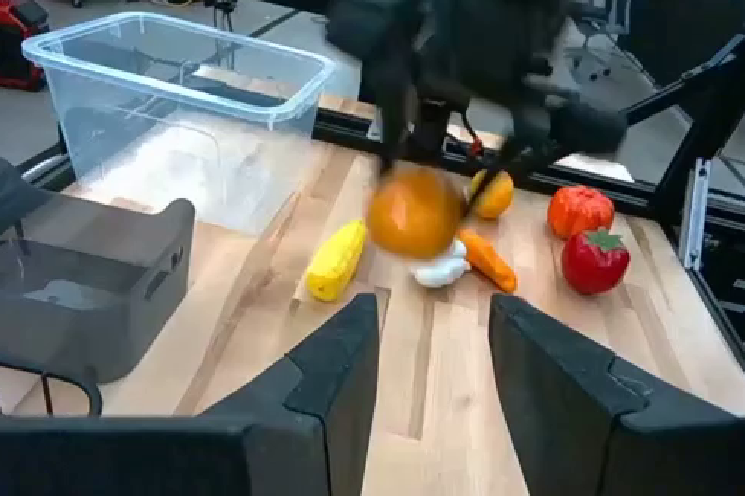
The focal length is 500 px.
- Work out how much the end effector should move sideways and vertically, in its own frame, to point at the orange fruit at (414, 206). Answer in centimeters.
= right 0.3, down 3.4
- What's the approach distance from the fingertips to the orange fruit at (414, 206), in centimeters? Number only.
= 18.5
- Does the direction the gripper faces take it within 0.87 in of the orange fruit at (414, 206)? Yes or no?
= No.
